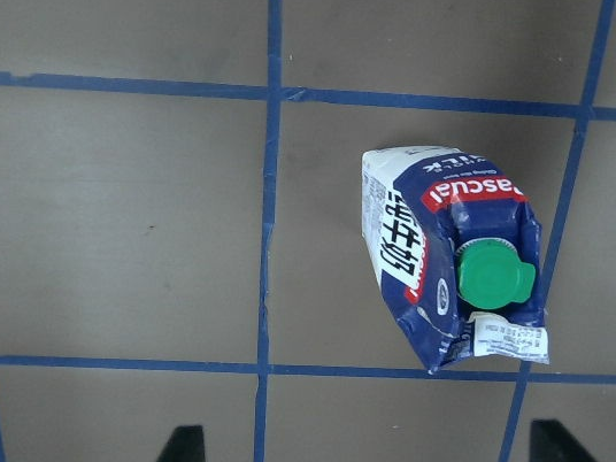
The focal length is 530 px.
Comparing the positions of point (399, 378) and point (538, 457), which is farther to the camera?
point (399, 378)

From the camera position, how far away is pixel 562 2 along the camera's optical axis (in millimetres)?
379

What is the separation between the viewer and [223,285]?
451 millimetres

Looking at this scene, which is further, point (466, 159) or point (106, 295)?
point (106, 295)

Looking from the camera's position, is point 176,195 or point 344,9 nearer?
point 344,9

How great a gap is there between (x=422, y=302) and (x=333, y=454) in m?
0.291

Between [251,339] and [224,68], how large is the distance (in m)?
0.226

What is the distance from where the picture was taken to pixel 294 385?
483mm

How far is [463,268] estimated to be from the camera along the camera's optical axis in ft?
0.795

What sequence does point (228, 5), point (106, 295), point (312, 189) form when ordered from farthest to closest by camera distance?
point (106, 295) > point (312, 189) > point (228, 5)

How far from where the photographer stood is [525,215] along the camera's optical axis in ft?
0.821

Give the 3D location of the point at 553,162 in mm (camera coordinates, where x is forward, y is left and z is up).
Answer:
(417, -193, 54)

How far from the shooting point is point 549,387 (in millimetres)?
487

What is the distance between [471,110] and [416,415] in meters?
0.280

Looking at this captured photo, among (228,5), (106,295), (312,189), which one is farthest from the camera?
(106,295)

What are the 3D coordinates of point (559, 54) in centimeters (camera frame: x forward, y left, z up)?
(39.0, -18.5, 13.0)

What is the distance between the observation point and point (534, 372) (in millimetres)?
481

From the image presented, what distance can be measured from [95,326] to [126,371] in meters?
0.050

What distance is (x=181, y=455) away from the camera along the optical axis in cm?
12.7

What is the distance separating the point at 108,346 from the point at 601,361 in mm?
442

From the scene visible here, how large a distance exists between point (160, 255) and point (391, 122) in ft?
0.702

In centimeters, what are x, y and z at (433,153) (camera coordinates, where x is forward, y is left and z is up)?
(32.0, -7.6, 4.7)

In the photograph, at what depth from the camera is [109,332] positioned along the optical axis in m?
0.465
